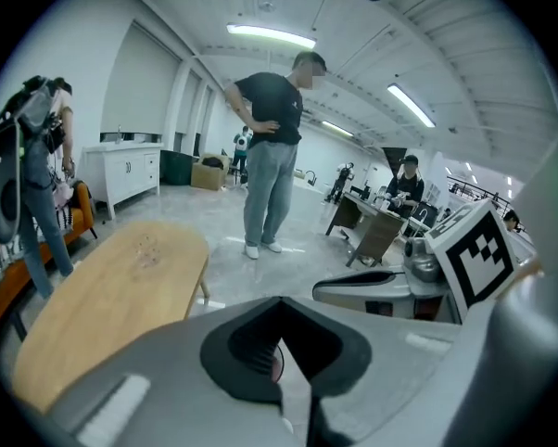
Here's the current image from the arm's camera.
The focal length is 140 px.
Q: So which is further, the spot at (210, 148) or the spot at (308, 274)?
A: the spot at (210, 148)
Q: Estimate the camera's range to the spot at (208, 175). (Unit: m) No need to be exact.
A: ~2.4 m
Q: Tell me the distance from the viewpoint to the spot at (217, 121). (Unit: m) No need to be exact.
A: ~3.8 m
Q: What's the camera's distance to the spot at (253, 267) (m)? No need to be exact.
A: ~1.2 m
Q: From the camera's point of view, is the spot at (185, 162) more than 1 m away? True or false?
A: true
Q: Estimate the camera's range to the spot at (193, 249). (Unit: m) No need to be exact.
A: ~0.5 m
Q: If you stretched a string from the spot at (253, 267) straight to the spot at (217, 121), how long would it be (m)? No need to be exact.
A: ~4.9 m
Q: Let me check the distance from the spot at (210, 148) to the spot at (308, 274). (Unit: m) No need to be exact.
A: ~4.7 m
